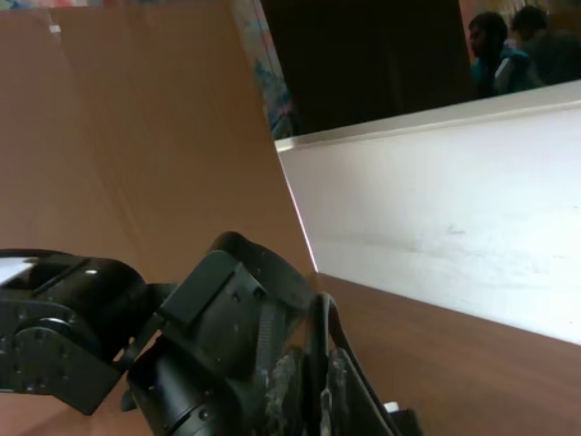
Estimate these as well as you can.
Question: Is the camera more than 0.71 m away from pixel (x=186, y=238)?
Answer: yes

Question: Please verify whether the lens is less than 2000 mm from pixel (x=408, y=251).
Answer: yes

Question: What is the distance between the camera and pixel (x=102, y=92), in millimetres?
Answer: roughly 881 mm

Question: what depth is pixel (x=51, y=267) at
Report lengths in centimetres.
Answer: roughly 25.3 cm

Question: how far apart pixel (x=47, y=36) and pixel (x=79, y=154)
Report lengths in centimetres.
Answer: roughly 22.9 cm

